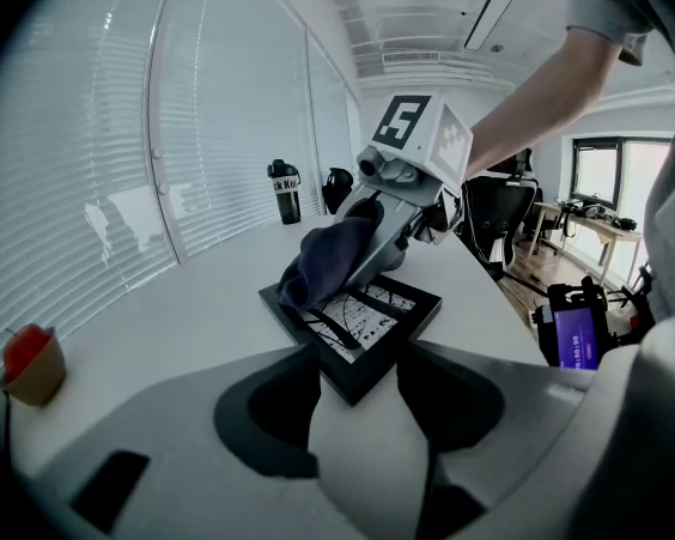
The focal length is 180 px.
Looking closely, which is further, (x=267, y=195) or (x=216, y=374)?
(x=267, y=195)

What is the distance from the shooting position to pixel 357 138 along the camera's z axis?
218.0 centimetres

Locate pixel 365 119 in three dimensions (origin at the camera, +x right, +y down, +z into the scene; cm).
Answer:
(43.0, -250.6, 239.5)

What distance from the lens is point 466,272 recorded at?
0.199 metres

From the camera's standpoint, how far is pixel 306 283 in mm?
143

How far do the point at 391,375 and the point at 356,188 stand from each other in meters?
0.192

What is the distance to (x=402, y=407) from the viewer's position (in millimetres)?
86

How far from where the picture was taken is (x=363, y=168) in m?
0.164

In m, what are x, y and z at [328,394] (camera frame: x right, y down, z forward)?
(-0.007, 0.078, 0.102)

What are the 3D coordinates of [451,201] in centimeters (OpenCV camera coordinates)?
(10.3, -6.1, 13.7)

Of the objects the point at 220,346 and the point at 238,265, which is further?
the point at 238,265

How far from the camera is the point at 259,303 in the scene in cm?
20.2

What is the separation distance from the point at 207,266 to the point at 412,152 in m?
0.414

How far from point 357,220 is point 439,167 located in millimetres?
81

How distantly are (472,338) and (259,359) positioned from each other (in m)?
0.149

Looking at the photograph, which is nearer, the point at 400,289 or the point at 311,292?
the point at 311,292

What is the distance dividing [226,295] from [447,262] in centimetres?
30.8

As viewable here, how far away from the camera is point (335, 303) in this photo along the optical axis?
17.3 cm

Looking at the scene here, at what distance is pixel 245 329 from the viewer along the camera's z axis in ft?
0.540

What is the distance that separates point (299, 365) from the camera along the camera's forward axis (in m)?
0.086

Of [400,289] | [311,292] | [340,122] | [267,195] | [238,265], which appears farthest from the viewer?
[340,122]

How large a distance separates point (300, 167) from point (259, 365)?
3.831 feet

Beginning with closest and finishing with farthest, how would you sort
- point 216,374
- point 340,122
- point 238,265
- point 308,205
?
point 216,374 → point 238,265 → point 308,205 → point 340,122
